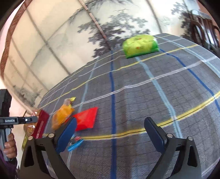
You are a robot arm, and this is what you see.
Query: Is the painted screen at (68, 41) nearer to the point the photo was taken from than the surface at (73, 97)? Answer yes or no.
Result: No
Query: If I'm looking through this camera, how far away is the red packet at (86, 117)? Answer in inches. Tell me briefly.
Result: The red packet at (86, 117) has a depth from the camera of 6.9 in.
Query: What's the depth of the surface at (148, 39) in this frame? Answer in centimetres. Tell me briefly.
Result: Seen from the camera, the surface at (148, 39) lies at a depth of 24.3 cm.
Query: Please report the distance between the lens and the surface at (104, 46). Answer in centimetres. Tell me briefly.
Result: From where the picture was taken, the surface at (104, 46) is about 61.5 cm away.
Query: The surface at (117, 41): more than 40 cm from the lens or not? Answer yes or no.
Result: Yes
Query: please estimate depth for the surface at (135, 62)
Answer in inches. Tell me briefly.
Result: From the viewpoint of this photo, the surface at (135, 62) is 10.2 in away.
